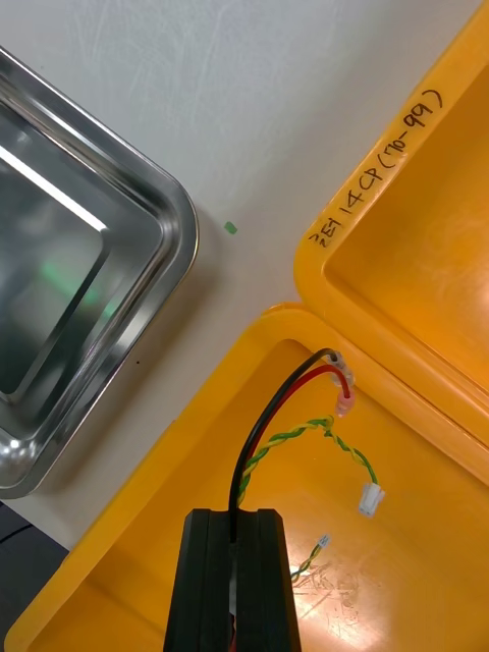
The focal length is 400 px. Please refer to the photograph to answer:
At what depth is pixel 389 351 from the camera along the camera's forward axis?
190 mm

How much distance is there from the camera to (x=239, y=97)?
9.32 inches

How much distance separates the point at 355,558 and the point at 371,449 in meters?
0.088

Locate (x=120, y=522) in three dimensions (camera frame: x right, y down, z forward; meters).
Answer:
(-0.067, 0.114, 0.231)

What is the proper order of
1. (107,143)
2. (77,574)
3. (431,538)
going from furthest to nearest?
(431,538)
(77,574)
(107,143)

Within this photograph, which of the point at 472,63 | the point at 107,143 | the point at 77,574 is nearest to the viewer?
the point at 472,63

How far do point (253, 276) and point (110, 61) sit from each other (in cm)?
15.6

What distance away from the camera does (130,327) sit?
0.246 metres

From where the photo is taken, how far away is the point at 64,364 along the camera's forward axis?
0.287 m

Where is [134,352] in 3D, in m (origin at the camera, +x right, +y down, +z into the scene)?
(-0.070, 0.019, 0.282)

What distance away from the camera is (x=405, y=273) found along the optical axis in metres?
0.243

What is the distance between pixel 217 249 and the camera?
0.848 ft

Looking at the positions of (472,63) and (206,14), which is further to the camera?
(206,14)

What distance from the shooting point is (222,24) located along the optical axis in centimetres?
22.9

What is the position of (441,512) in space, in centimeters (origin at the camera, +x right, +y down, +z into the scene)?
(14.2, 12.9, 27.4)

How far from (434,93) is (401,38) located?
0.085 metres

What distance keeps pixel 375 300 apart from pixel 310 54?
0.147m

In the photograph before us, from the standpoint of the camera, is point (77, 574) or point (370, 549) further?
point (370, 549)

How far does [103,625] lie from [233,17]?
427 mm

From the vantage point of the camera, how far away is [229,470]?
0.937ft

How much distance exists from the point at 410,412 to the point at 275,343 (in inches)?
2.87

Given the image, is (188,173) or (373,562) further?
(373,562)

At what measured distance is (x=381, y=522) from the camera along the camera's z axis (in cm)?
28.1
